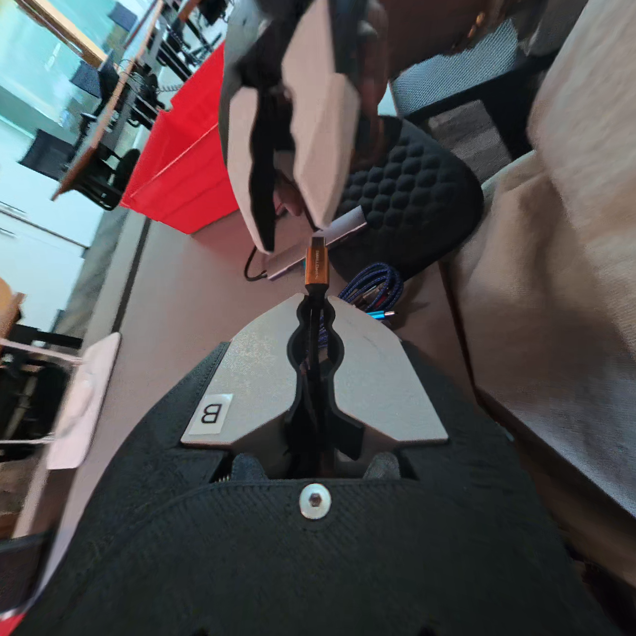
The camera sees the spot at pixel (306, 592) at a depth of 0.04m.
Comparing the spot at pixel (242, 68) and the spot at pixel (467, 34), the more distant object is the spot at pixel (467, 34).
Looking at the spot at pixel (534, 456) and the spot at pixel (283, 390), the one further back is the spot at pixel (534, 456).
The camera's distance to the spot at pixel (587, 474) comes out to 0.12m.
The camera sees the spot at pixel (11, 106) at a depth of 3.71m.
